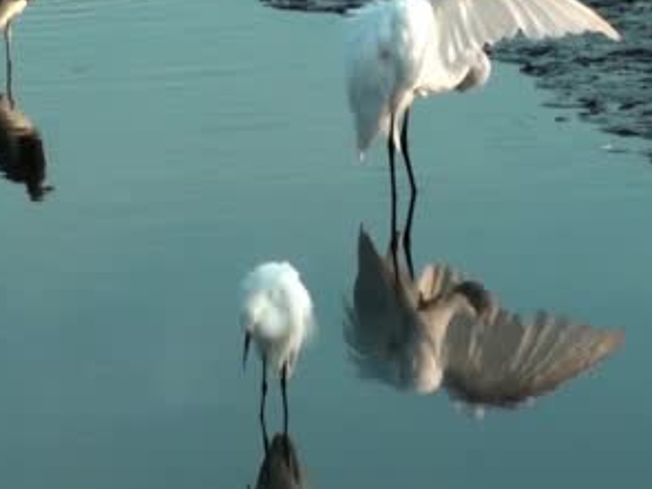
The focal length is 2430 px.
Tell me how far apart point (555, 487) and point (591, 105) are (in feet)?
16.4

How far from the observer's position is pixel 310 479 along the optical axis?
784cm

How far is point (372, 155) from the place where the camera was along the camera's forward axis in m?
11.9

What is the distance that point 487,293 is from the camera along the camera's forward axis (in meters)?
9.73

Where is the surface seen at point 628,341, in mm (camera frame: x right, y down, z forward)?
(1122, 360, 9048)

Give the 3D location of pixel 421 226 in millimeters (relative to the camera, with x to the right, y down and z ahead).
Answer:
(420, -78, 10773)

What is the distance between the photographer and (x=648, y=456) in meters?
7.97

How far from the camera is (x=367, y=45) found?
422 inches

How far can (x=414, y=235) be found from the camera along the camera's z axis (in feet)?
35.0

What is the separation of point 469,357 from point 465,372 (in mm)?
167

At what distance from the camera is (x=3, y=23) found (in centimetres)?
1377

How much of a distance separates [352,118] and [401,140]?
0.83 feet

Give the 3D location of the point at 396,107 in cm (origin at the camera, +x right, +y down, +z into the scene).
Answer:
(32, -61, 1090)

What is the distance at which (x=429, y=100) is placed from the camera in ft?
42.4

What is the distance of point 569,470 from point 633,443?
1.08ft

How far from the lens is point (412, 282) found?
10177 millimetres

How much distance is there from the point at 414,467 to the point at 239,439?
2.13ft
